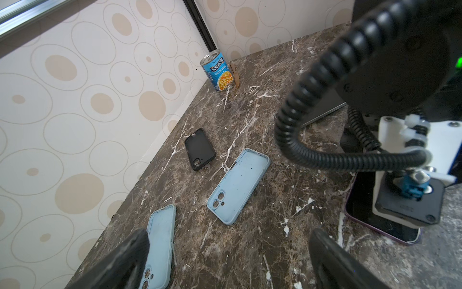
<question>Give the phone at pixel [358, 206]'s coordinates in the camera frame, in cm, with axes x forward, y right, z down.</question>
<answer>(22.2, 17.8, 7.9)</answer>
